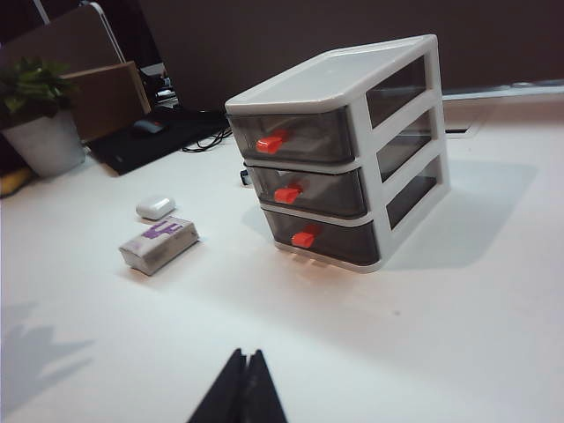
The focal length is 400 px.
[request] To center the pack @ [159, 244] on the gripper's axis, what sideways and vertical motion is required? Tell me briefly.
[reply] Shift 13.6 centimeters left and 18.0 centimeters down.
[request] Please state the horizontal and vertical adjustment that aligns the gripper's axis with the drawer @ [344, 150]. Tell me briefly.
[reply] Move 4.6 centimeters right and 3.3 centimeters down.
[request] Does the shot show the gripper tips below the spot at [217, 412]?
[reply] No.
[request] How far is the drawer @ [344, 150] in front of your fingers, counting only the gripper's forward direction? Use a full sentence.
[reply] Projected onto the approach axis, the distance from the fingertips to the drawer @ [344, 150] comes to 21.0 centimeters.
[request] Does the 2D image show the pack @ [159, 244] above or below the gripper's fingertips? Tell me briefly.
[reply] In the 2D image, the pack @ [159, 244] is above the gripper's fingertips.
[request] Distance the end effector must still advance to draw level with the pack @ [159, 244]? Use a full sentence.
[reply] The gripper's remaining advance to be level with the pack @ [159, 244] is 28.9 centimeters.
